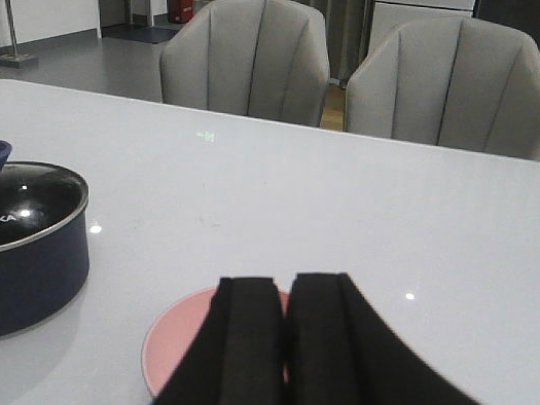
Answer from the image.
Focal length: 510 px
- Which is the more distant of point (388, 300) and point (193, 156)?
- Point (193, 156).
- Which is the more distant of point (506, 167) and point (136, 291)?
- Point (506, 167).
- Which is the more distant of point (100, 240) and point (298, 29)?
- Point (298, 29).
- What distance separates point (242, 378) from the camera? (in cm)
- About 7.9 cm.
